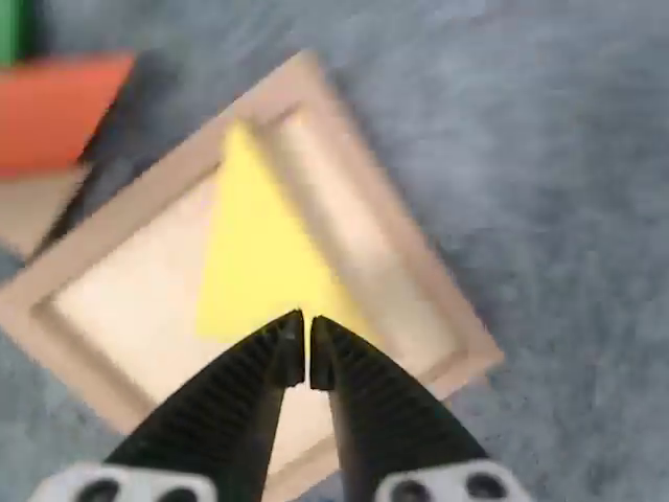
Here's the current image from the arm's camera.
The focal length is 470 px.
[request] I want to know how far the yellow triangle at (262, 263) is from the camera. Measure in cm. Just the number.
[reply] 15.0
[request] Tell me which of the spot at pixel (260, 342) and the square wooden tray at (389, 232) is more distant from the lens.
[reply] square wooden tray at (389, 232)
[request] Say which is nearer to the lens: the spot at pixel (505, 256) or the spot at pixel (154, 112).
[reply] spot at pixel (154, 112)
[request] how far is the square wooden tray at (389, 232) from the yellow triangle at (262, 263) in real life
Measure in cm. Just the number.
[reply] 4.2
[request] Distance of the spot at pixel (276, 273) from the lens, in cm? Just the number.
[reply] 15.1
